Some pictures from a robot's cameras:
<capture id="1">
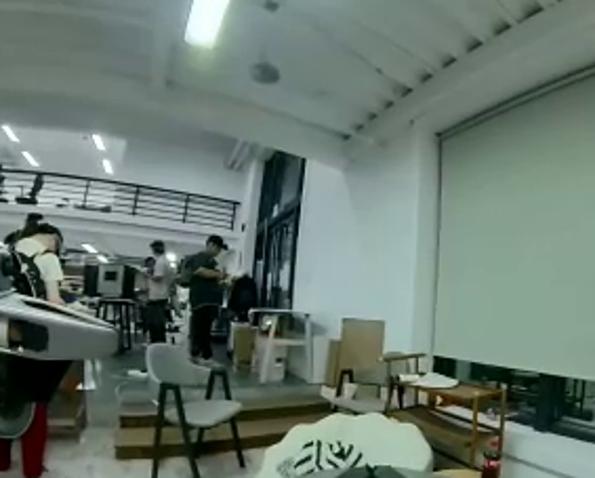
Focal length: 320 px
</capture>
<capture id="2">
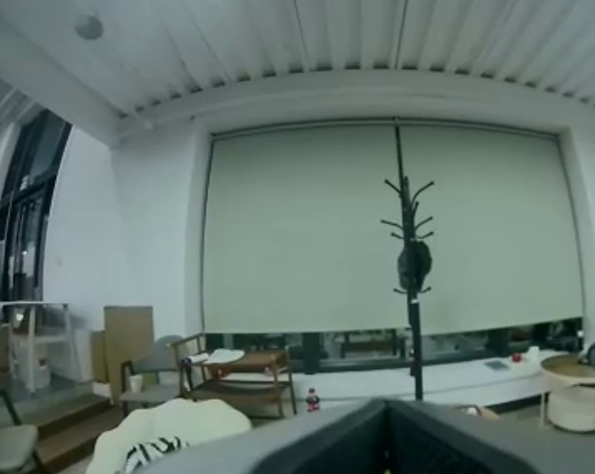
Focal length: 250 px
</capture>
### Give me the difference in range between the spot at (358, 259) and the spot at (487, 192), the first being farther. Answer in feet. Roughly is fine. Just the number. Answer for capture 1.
3

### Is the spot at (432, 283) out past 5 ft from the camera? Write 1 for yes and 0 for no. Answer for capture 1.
1

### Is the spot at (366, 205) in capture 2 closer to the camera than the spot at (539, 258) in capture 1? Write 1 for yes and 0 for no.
0

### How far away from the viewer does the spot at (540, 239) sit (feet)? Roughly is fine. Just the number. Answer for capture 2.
5

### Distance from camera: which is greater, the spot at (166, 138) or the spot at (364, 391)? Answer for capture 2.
spot at (166, 138)

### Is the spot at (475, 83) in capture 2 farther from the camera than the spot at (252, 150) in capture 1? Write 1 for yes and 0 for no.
0

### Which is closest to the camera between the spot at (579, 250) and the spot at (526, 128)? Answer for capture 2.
spot at (579, 250)

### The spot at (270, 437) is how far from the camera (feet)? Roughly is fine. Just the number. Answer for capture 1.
7

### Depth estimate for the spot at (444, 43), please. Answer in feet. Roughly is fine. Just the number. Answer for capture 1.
6

